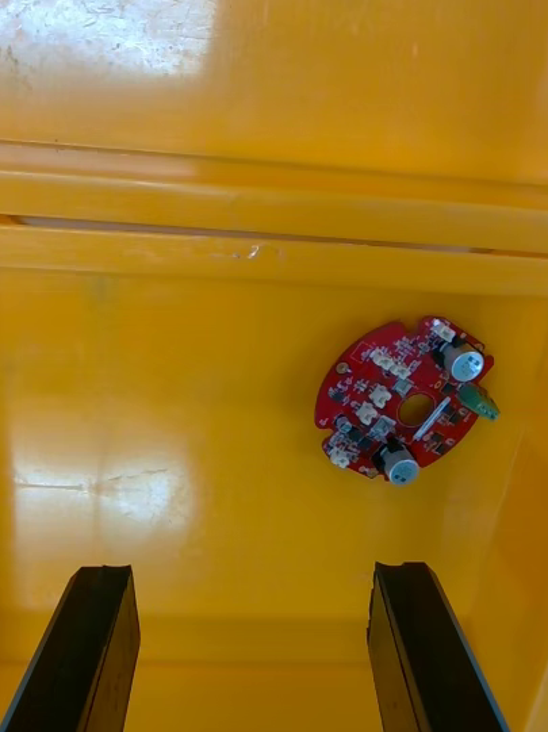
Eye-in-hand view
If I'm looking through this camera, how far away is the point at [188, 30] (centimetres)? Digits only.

20.4

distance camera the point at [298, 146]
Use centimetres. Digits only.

22.6

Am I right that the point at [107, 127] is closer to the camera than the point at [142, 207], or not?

No

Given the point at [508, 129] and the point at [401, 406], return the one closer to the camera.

point at [508, 129]

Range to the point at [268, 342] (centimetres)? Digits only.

26.2

